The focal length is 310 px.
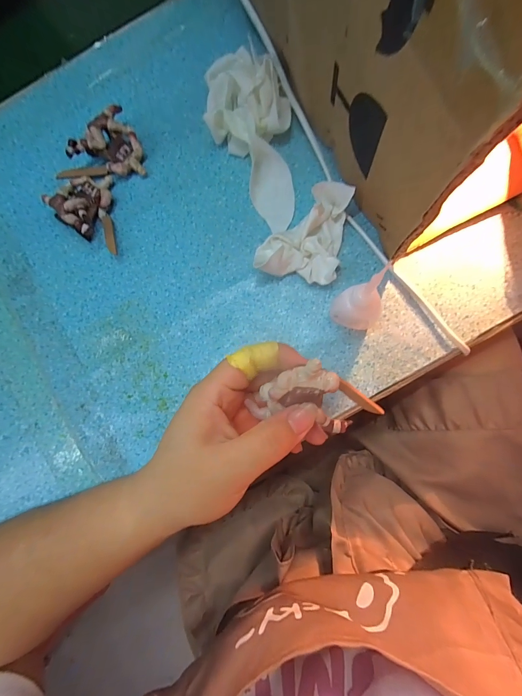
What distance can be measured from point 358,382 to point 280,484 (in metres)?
0.25

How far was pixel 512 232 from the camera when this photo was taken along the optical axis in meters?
0.25

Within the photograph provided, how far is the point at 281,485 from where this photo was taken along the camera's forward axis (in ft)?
1.43

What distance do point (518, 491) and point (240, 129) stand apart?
43.9 centimetres

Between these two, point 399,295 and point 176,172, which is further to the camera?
point 176,172

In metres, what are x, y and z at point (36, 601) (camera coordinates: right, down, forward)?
(-0.128, 0.144, 0.180)

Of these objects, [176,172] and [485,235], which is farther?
[176,172]

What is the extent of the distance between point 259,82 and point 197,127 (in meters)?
0.07

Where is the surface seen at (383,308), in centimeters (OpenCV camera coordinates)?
(10.0, -3.2, 25.6)

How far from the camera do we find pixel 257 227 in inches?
10.88

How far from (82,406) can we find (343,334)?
0.23m

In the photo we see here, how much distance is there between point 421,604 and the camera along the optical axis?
0.701 ft

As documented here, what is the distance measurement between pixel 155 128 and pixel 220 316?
19.4 cm

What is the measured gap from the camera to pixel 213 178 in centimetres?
28.7

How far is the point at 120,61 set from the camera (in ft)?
1.02

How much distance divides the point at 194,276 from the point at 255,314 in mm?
65

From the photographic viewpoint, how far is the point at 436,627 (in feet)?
0.65

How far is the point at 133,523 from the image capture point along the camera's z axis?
0.583 ft

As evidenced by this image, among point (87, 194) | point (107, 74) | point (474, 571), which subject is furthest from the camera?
point (107, 74)

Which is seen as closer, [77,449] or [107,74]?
[77,449]

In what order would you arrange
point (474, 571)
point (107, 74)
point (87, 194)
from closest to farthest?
point (474, 571) < point (87, 194) < point (107, 74)

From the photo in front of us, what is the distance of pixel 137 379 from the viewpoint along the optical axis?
273 mm

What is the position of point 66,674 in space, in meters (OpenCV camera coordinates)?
(-0.562, 0.943, 0.910)
